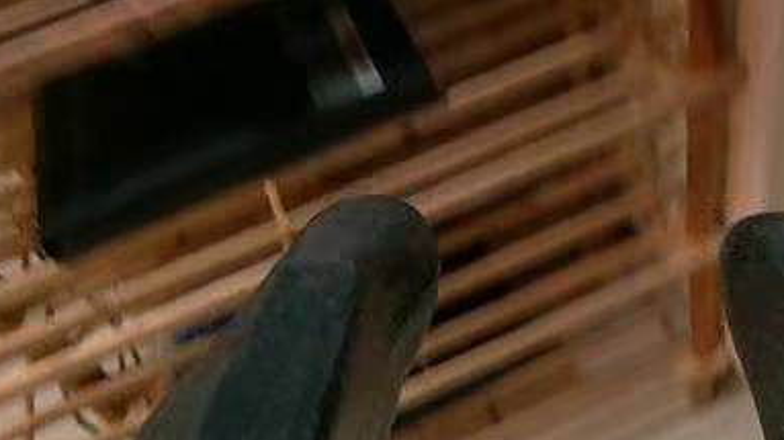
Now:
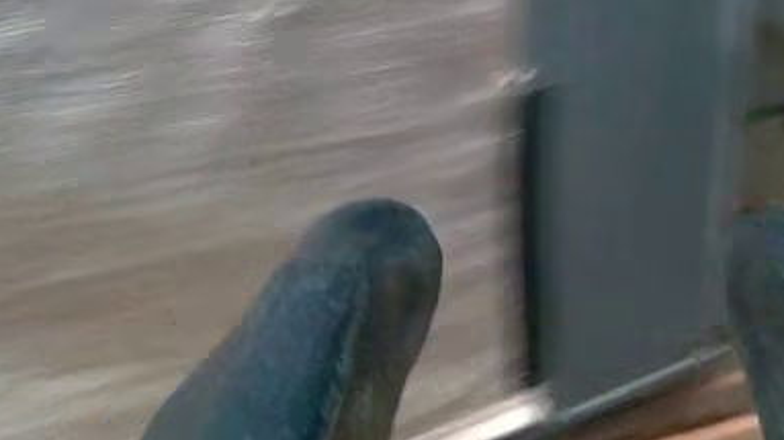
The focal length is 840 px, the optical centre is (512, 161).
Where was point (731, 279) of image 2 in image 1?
on the gripper
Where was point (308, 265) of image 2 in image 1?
on the gripper
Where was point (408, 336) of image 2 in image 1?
on the gripper
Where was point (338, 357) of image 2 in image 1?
on the gripper
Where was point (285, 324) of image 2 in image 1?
on the gripper
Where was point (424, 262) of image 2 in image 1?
on the gripper
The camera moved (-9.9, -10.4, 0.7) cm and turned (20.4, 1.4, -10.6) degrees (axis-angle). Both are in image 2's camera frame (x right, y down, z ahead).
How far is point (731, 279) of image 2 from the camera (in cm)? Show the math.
In image 1: it moves with the camera, so can't triangulate
Depth ~ 10.2 cm
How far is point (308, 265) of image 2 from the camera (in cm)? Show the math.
In image 1: it moves with the camera, so can't triangulate
Depth ~ 7.7 cm
